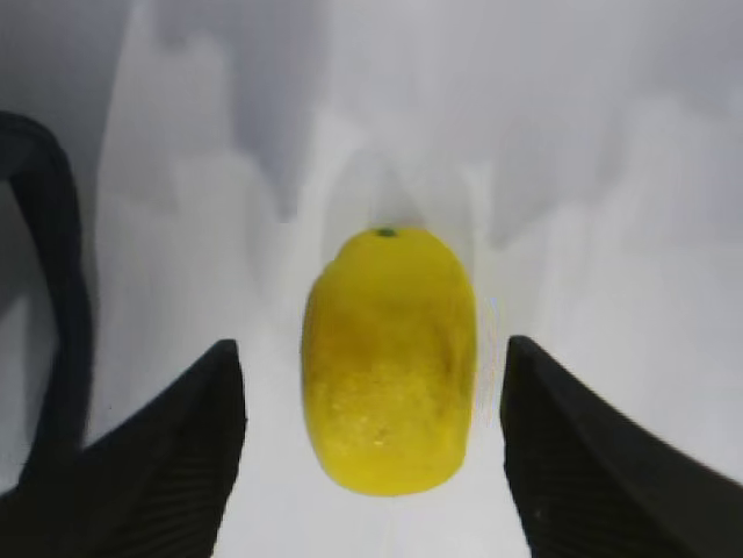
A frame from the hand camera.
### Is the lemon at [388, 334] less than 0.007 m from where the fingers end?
no

